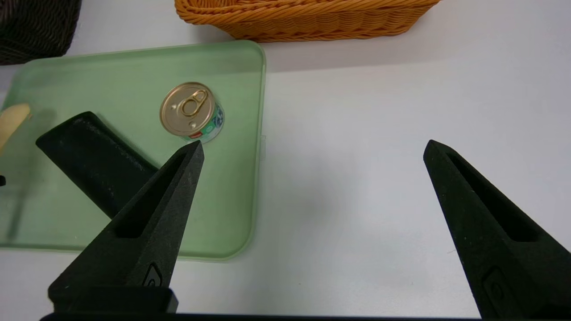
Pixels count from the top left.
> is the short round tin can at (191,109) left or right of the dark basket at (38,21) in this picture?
right
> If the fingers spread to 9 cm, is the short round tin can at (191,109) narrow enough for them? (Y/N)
Y
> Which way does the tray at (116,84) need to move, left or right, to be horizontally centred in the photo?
right
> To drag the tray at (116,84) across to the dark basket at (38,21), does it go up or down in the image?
up
